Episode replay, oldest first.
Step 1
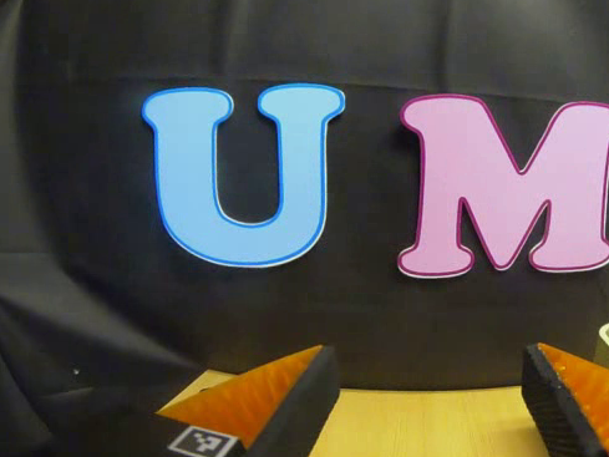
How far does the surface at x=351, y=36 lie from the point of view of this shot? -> About 51.8 centimeters.
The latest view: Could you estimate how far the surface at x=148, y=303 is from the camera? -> About 72.1 centimeters.
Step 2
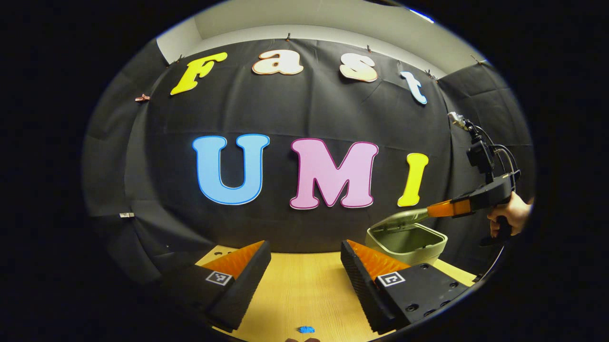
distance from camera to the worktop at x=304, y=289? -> About 39.3 centimeters.
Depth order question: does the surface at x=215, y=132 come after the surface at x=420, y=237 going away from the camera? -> Yes.
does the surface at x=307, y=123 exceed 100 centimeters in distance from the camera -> No.
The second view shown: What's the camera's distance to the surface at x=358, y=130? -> About 56.3 centimeters.
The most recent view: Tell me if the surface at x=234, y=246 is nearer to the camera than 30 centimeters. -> No.
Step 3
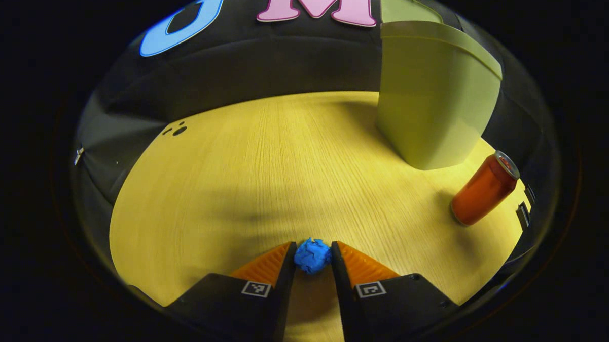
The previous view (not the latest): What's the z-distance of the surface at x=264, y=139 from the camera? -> About 53.3 centimeters.
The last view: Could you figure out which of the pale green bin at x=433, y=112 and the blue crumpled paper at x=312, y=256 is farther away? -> The pale green bin.
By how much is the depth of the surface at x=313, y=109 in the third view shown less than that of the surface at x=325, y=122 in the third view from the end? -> 14.7 centimeters.
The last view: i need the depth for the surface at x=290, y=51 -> About 33.7 centimeters.
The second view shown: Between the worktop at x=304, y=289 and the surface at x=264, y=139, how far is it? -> About 64.9 centimeters.
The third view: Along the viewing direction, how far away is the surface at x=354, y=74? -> About 43.1 centimeters.
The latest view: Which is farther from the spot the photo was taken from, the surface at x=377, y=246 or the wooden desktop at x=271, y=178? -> The wooden desktop at x=271, y=178.
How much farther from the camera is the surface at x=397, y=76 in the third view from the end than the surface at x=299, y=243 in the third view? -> 35.7 centimeters.
